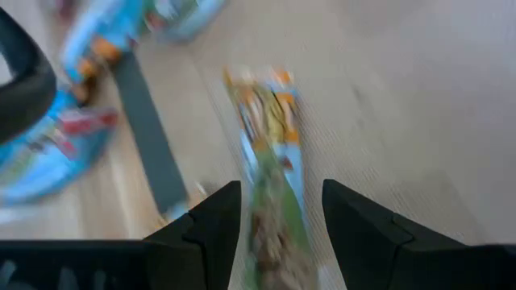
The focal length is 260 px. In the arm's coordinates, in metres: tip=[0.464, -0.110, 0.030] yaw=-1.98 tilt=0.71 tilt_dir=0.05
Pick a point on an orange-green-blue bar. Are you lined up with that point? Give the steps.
Orange-green-blue bar: at (270, 138)
Where the gripper would land if it went straight down: (287, 194)
Offset right in the picture: about -0.007 m
Offset up in the picture: about 0.025 m
Picture right, in the arm's axes = (cos(yaw), sin(yaw)) = (cos(-1.98), sin(-1.98)) = (-0.398, -0.917)
Picture up, in the arm's axes = (-sin(yaw), cos(yaw)) = (0.917, -0.398)
Move = offset right * picture right + offset up * picture up = -0.007 * (-0.398, -0.917) + 0.025 * (0.917, -0.398) = (0.026, -0.004) m
New position = tip + move = (0.464, -0.110) + (0.026, -0.004) = (0.490, -0.114) m
Distance to move = sqrt(0.026^2 + (-0.004)^2) = 0.026 m
Lined up (within 0.02 m)? 0.026 >= 0.02, so no
